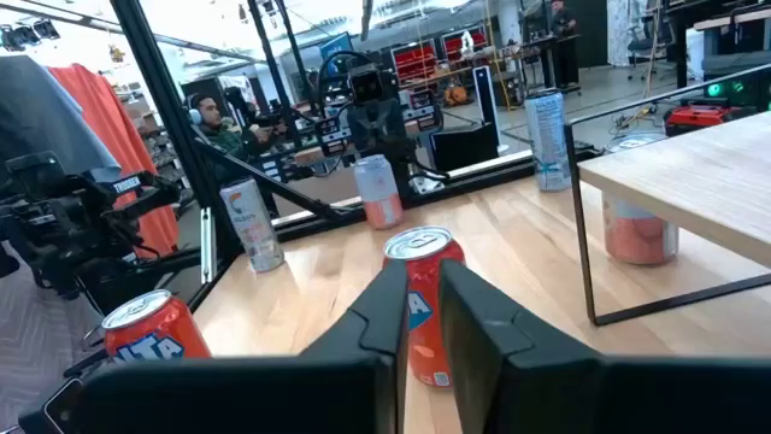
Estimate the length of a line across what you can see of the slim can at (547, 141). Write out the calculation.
Actual size ≈ 16.0 cm
Opposite edges: (543, 91), (552, 190)
Size in pixels = √((552 − 543)² + (190 − 91)²) = 99 px
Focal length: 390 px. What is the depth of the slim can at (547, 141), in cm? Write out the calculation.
Distance from the camera = focal length × actual size ÷ size in pixels = 390 × 16.0 ÷ 99 = 63.0 cm
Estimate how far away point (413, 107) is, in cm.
59.6
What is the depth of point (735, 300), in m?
0.321
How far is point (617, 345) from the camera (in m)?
0.311
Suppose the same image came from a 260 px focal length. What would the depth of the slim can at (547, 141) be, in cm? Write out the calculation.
Distance from the camera = focal length × actual size ÷ size in pixels = 260 × 16.0 ÷ 99 = 42.0 cm
